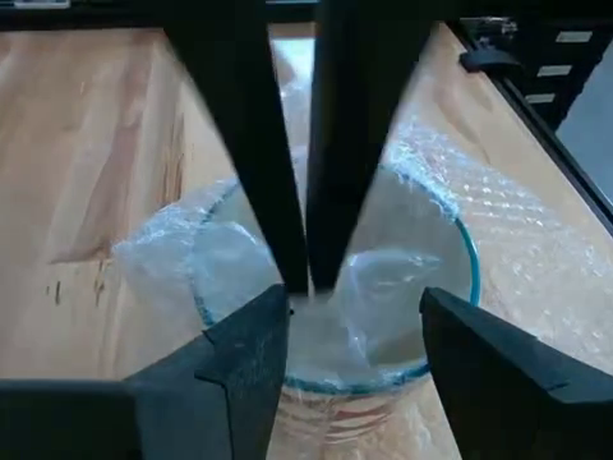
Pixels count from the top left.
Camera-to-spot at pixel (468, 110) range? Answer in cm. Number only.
34.8
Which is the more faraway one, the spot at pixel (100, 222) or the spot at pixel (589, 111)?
spot at pixel (589, 111)
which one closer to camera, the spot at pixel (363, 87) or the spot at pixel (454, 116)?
spot at pixel (363, 87)
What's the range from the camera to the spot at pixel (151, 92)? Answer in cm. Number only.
35.5
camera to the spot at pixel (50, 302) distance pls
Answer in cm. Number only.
22.6
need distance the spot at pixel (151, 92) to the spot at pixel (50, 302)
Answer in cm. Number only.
20.2
